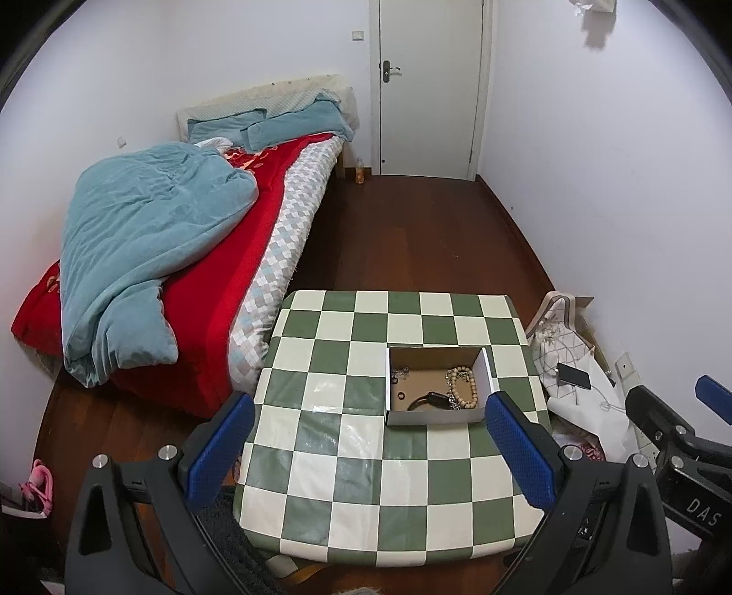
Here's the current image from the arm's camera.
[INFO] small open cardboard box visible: Yes
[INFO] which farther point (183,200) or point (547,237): Point (547,237)
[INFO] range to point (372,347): 22.4 in
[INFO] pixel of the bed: (192,256)
